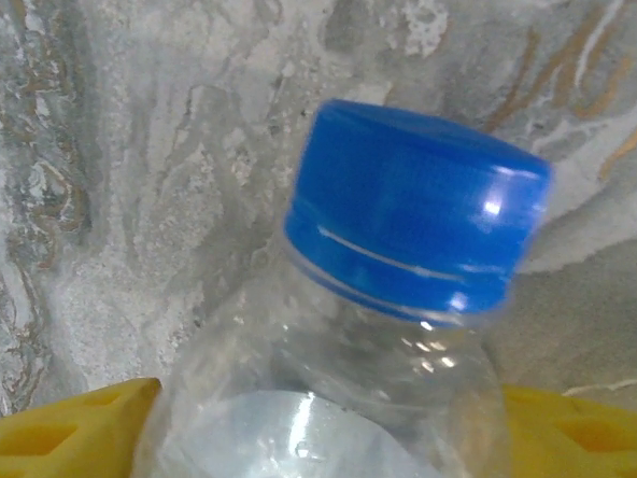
Depth reading at point (221, 207)? Use centimeters. 9.2cm
Tell me how far into the scene the blue cap at (411, 210) sits, measured from the camera. Use centimeters. 5.9cm
which of point (243, 460) and point (70, 232) does the camera see from farther away Point (70, 232)
Is point (0, 18) or is point (327, 326) the farther one from the camera? Point (0, 18)
how far is it point (327, 326) to the blue cap at (411, 210)
Use centimeters. 2.7cm
How far back from the lens is point (521, 393)? Use centimeters. 7.9cm
